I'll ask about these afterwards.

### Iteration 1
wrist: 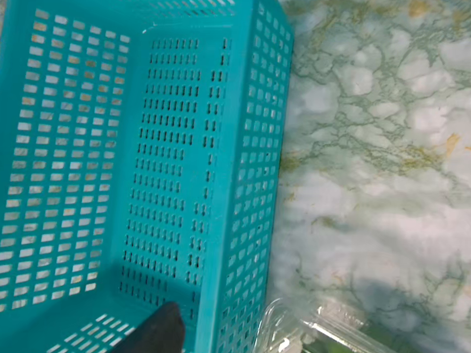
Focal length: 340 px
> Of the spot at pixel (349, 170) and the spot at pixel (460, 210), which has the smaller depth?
the spot at pixel (460, 210)

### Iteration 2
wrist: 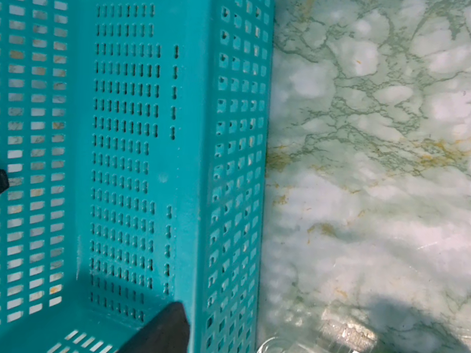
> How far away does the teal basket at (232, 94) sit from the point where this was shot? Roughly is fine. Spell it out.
eighteen centimetres

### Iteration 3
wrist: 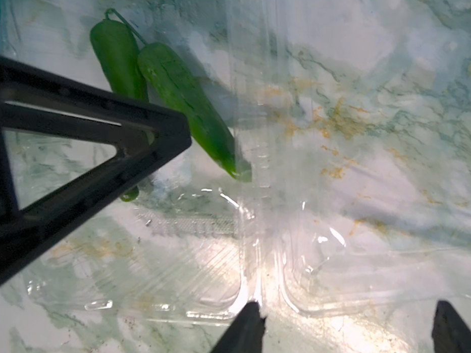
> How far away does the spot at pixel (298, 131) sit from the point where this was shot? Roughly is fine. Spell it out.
nineteen centimetres
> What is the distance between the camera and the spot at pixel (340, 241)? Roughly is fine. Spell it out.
nineteen centimetres
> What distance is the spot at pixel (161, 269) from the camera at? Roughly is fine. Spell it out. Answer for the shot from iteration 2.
thirty-one centimetres

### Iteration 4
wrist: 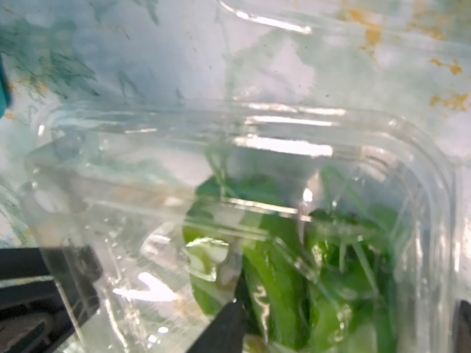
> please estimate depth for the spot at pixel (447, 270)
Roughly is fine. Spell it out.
twelve centimetres
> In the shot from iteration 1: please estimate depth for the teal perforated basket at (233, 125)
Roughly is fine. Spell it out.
twenty-one centimetres
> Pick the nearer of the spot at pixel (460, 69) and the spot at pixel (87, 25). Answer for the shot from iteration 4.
the spot at pixel (460, 69)
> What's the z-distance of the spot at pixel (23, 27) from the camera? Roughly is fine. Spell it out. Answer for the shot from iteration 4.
twenty-two centimetres
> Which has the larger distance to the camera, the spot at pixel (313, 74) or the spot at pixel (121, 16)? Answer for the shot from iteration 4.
the spot at pixel (121, 16)
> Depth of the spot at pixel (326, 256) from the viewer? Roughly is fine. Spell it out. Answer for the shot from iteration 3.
nineteen centimetres
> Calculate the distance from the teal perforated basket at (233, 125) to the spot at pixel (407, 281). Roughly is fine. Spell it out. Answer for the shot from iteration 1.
sixteen centimetres
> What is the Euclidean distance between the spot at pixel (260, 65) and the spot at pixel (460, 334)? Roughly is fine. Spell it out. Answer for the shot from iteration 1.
twenty-two centimetres
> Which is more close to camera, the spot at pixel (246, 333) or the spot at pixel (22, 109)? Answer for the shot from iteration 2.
the spot at pixel (246, 333)
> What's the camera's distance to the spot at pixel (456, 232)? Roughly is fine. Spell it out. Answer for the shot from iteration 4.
twelve centimetres
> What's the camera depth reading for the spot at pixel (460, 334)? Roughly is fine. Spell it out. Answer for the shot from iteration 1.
twenty-one centimetres
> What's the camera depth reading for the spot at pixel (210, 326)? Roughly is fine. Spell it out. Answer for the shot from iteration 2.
nineteen centimetres
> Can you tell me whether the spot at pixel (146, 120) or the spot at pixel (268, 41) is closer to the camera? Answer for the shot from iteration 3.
the spot at pixel (146, 120)
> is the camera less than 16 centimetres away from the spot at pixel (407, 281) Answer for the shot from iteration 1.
no
